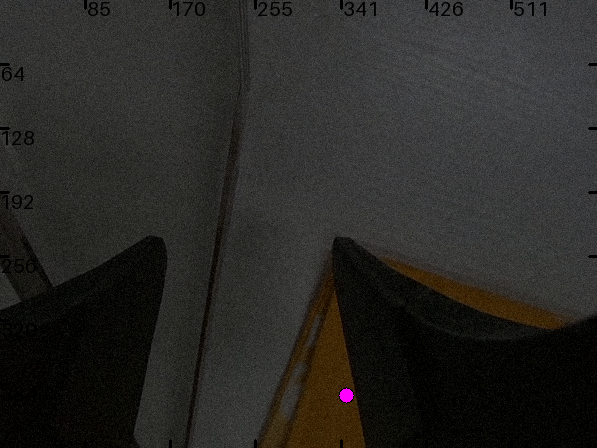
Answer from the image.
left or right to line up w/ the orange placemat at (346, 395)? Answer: Right.
